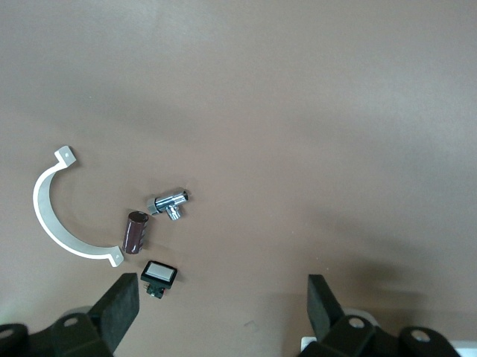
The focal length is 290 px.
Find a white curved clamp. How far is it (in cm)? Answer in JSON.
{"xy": [44, 207], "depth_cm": 44.3}
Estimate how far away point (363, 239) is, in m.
0.424
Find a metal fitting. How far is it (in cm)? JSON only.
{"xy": [171, 203], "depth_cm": 41.2}
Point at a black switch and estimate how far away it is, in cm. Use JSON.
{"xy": [159, 275], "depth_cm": 45.3}
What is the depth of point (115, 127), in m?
0.398
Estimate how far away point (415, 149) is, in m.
0.370
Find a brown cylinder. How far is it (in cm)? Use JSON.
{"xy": [134, 233], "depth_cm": 42.7}
